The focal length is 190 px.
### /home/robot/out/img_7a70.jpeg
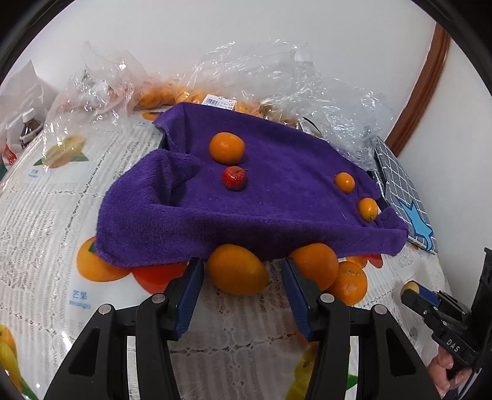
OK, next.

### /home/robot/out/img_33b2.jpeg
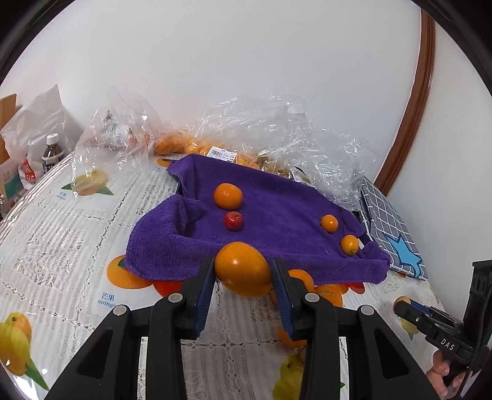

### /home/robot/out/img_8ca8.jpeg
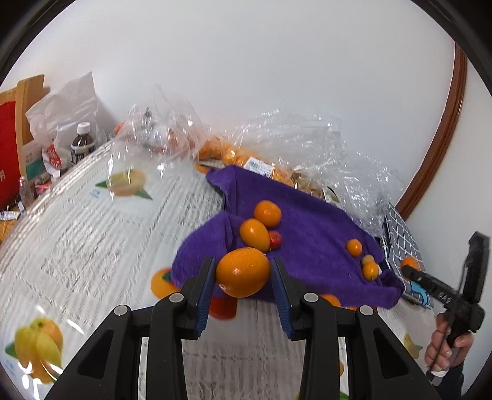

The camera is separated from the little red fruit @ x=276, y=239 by 0.24m.
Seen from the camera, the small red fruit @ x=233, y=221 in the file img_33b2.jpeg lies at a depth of 0.23m.
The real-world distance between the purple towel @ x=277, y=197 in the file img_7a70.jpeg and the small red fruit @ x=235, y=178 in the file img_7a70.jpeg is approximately 0.05m.
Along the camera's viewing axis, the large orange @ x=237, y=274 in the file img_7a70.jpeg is 0.11m out.
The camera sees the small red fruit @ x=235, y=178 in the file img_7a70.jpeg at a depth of 0.18m.
